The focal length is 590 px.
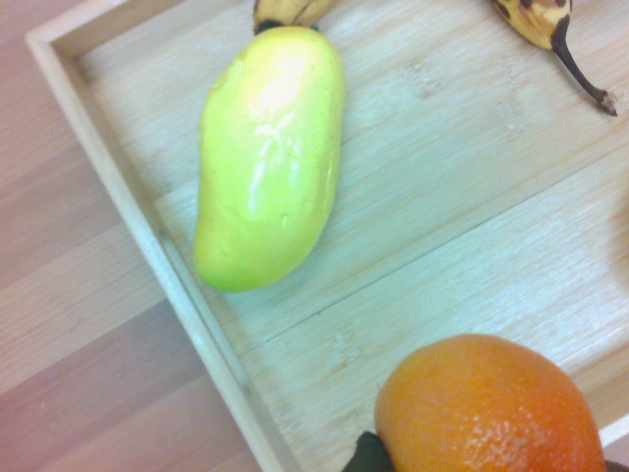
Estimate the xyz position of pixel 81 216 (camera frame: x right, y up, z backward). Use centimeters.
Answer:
(-11.7, 1.0, -30.2)

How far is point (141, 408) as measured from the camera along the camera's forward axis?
0.304 metres

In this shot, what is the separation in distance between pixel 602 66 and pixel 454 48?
7.1cm

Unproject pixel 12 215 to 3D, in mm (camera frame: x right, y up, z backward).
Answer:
(-151, 11, -300)

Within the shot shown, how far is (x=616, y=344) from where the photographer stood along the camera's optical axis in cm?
29.0

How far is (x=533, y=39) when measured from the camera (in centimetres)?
28.2

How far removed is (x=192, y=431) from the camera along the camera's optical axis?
1.004 feet

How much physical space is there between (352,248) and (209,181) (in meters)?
0.077

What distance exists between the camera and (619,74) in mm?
286

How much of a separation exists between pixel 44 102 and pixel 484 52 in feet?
0.713

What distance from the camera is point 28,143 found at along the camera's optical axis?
0.300 metres

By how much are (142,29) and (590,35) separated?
0.700 ft

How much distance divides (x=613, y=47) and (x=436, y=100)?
88 mm

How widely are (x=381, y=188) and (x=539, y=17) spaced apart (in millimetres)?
103

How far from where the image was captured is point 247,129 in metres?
0.246

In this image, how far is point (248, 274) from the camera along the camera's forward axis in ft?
0.840

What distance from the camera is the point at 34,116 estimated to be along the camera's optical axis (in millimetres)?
301

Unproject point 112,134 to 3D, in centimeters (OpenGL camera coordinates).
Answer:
(-9.6, 4.9, -28.5)
